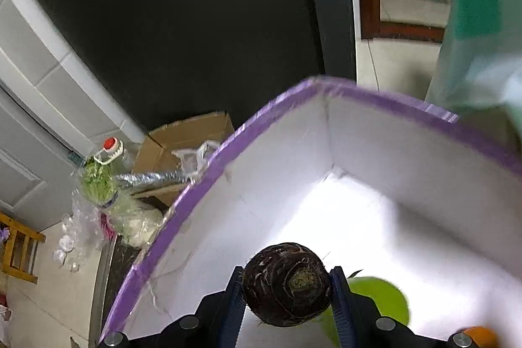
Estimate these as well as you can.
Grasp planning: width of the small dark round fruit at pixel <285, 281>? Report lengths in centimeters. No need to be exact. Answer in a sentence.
From the image, the width of the small dark round fruit at pixel <285, 281> is estimated at 4cm.

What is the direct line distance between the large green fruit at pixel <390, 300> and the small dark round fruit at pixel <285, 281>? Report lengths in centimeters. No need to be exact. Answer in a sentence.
The distance of the large green fruit at pixel <390, 300> from the small dark round fruit at pixel <285, 281> is about 9cm.

